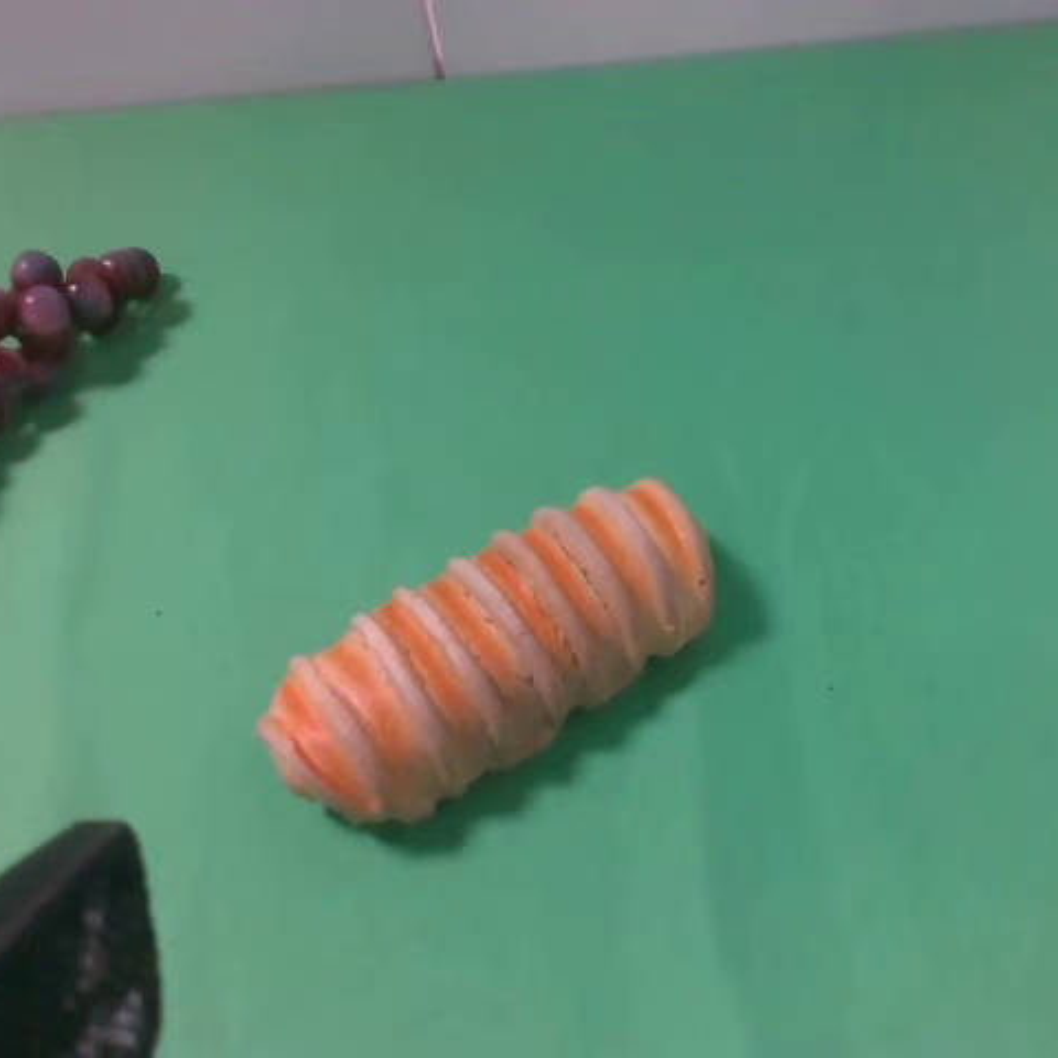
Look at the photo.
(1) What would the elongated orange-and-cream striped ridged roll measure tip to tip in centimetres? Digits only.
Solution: 14
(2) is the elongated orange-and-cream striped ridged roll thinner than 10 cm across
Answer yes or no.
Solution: Yes.
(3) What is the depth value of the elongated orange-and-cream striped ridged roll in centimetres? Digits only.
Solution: 38
